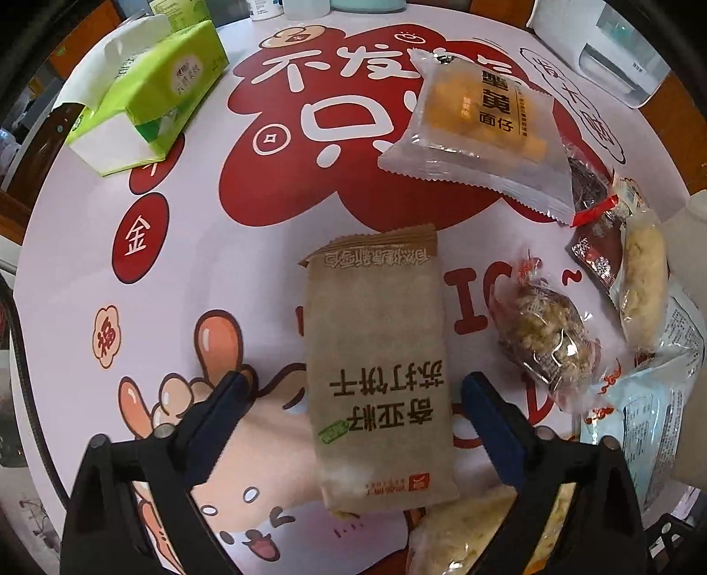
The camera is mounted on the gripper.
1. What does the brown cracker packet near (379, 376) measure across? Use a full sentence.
Edge to edge, the brown cracker packet near (379, 376) spans 5.6 centimeters.
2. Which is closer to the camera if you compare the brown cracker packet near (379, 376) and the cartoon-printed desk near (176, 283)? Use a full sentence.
Between the brown cracker packet near (379, 376) and the cartoon-printed desk near (176, 283), the one that comes first in depth is the brown cracker packet.
